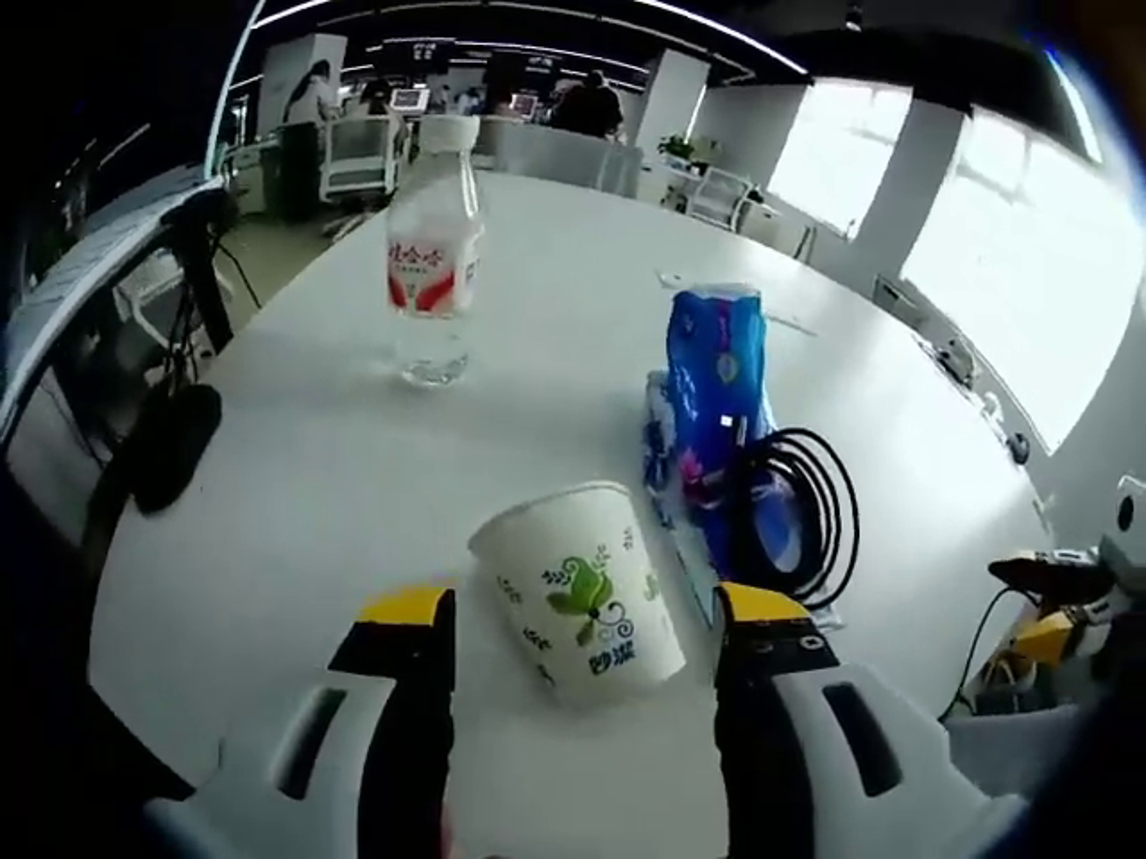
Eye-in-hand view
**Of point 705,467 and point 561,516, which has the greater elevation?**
It's point 561,516.

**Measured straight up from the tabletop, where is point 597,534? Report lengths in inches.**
It's 2.4 inches up.

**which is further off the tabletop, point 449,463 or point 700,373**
Point 700,373 is higher.

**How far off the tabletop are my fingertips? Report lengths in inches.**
I'd estimate 2.2 inches.

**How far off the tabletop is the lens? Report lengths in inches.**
It's 7.0 inches up.

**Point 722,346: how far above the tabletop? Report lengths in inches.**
It's 3.0 inches up.

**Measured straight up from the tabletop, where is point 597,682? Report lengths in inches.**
It's 1.9 inches up.

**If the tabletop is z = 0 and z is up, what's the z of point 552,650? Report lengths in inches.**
It's 1.7 inches up.

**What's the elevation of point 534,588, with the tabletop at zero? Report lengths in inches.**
Its height is 2.0 inches.

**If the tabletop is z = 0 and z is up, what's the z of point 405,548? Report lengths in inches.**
It's 0.0 inches up.

